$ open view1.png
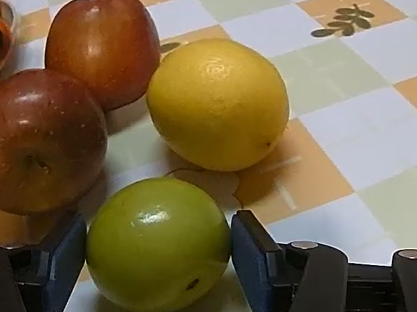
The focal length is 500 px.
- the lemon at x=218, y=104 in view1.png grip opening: 6.0 centimeters
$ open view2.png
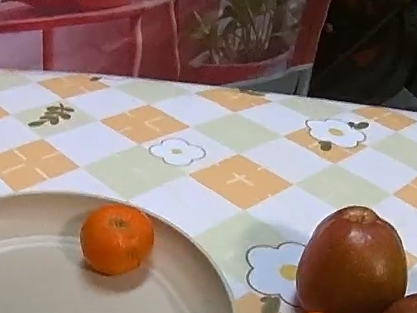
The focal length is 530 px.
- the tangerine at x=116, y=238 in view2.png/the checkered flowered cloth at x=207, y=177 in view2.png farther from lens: the checkered flowered cloth
